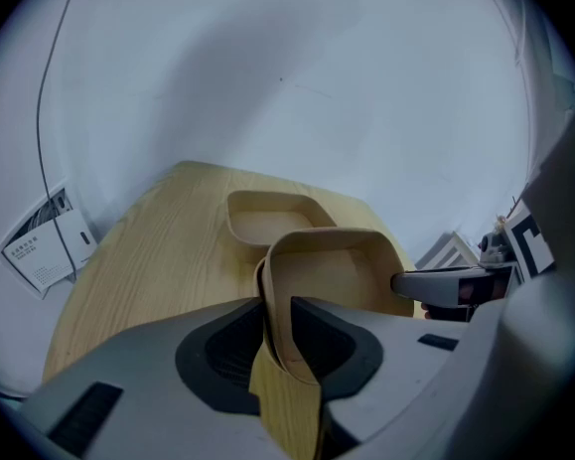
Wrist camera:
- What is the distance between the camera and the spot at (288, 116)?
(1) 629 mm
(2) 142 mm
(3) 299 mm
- (3) 299 mm
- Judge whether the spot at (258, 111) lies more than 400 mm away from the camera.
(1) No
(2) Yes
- (1) No
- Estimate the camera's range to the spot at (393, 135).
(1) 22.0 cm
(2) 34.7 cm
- (2) 34.7 cm
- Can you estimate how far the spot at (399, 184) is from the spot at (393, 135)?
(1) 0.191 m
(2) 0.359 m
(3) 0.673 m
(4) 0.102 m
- (1) 0.191 m
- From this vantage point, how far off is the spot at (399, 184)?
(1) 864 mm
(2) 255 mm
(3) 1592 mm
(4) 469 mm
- (4) 469 mm
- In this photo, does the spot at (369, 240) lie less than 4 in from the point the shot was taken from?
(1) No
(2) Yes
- (1) No
